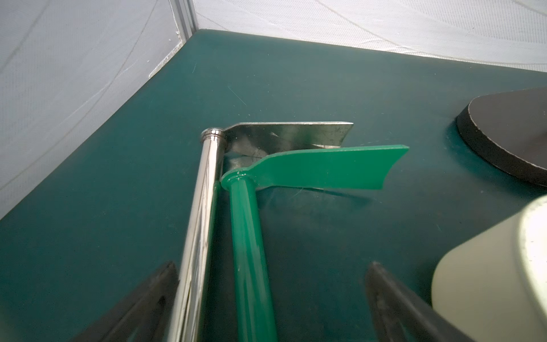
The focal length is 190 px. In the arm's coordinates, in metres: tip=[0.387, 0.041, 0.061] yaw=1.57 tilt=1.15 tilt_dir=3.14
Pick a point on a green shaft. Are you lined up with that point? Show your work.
Green shaft: pixel (253, 296)
Going straight down, the gripper lands at: (270, 286)
Offset right in the image ≈ -0.011 m
Offset up in the image ≈ -0.005 m
Image right, in the arm's axes = (cos(yaw), sin(yaw)) = (cos(1.57), sin(1.57)) = (0.001, 1.000)
Image up, in the arm's axes = (-sin(yaw), cos(yaw)) = (-1.000, 0.001)
Move = offset right × image right + offset up × image up = -0.011 × (0.001, 1.000) + (-0.005) × (-1.000, 0.001) = (0.005, -0.011) m
Goal = tip + move = (0.387, 0.041) + (0.005, -0.011) = (0.392, 0.030) m
Length of the move = √(0.005² + (-0.011)²) = 0.012 m
Lined up (within 0.02 m)? 0.012 < 0.02, so yes
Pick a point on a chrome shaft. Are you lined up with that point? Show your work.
Chrome shaft: pixel (187, 321)
Going straight down, the gripper lands at: (270, 286)
Offset right in the image ≈ -0.048 m
Offset up in the image ≈ -0.017 m
Image right, in the arm's axes = (cos(yaw), sin(yaw)) = (cos(1.57), sin(1.57)) = (0.001, 1.000)
Image up, in the arm's axes = (-sin(yaw), cos(yaw)) = (-1.000, 0.001)
Move = offset right × image right + offset up × image up = -0.048 × (0.001, 1.000) + (-0.017) × (-1.000, 0.001) = (0.017, -0.048) m
Goal = tip + move = (0.387, 0.041) + (0.017, -0.048) = (0.404, -0.007) m
Length of the move = √(0.017² + (-0.048)²) = 0.051 m
Lined up (within 0.02 m)? 0.051 ≥ 0.02, so no
